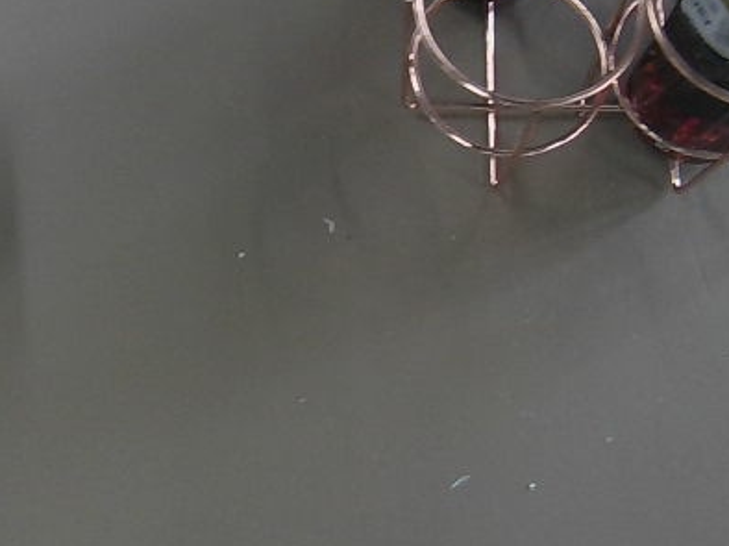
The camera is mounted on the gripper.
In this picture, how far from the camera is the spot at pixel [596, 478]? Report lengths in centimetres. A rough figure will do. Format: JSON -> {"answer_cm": 40}
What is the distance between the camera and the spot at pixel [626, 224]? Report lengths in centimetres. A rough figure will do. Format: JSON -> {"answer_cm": 42}
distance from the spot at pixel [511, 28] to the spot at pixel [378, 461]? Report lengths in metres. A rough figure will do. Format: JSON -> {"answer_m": 0.23}
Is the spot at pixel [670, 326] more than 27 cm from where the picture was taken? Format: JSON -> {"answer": true}
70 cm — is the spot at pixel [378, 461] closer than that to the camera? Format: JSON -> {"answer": true}
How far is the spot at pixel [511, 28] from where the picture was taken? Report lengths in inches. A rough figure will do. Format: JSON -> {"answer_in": 17}
